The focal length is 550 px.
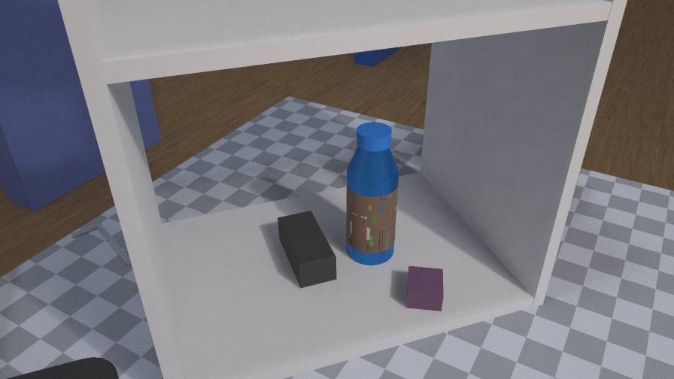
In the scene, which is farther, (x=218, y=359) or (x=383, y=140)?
(x=383, y=140)

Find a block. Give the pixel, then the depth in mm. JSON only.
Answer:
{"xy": [425, 288], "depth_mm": 472}

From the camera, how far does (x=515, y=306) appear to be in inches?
19.08

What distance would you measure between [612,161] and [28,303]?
6.616 feet

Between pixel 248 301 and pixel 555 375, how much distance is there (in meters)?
0.259

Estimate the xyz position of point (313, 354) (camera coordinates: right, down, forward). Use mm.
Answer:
(-19, 131, 437)

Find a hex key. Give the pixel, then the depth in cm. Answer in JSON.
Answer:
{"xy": [107, 237], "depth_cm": 57.4}

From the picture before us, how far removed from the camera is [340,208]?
602 mm

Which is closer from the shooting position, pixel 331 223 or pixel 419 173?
pixel 331 223

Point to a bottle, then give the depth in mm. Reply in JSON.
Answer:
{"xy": [371, 196], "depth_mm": 481}

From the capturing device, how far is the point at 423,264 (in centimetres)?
52.5

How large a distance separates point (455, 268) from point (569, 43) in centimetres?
22.7

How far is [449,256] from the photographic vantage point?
0.535 metres

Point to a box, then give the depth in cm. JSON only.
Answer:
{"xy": [307, 249], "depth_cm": 50.1}

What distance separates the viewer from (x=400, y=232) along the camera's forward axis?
0.566m

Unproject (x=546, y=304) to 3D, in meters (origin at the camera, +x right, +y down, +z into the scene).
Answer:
(0.188, 0.104, 0.495)

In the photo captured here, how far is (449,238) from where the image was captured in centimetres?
55.7

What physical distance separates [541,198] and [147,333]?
1.146 ft

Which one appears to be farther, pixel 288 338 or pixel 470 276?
pixel 470 276

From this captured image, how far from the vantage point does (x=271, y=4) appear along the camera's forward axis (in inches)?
13.63

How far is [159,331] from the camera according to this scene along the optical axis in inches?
14.30
